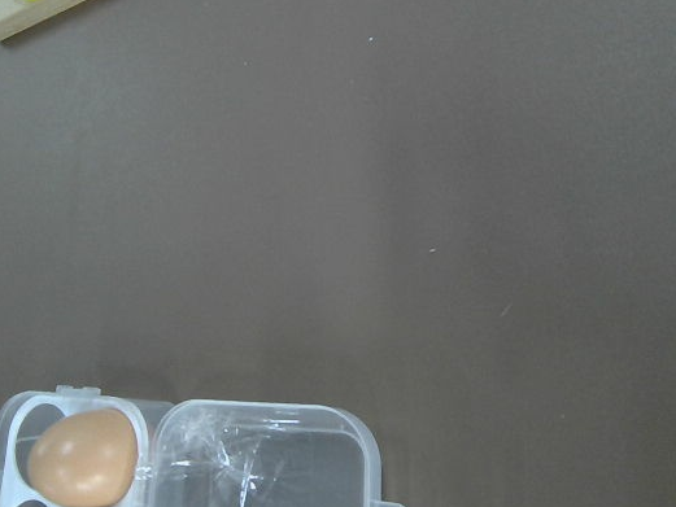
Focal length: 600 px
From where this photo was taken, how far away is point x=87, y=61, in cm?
About 39.3 cm.
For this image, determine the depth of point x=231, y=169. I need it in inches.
About 12.6 in.
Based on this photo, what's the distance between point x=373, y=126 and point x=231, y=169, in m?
About 0.082 m.
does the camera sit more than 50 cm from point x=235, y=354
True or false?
False.
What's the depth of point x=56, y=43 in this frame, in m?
About 0.413 m.
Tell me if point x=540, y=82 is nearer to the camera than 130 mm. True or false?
False.
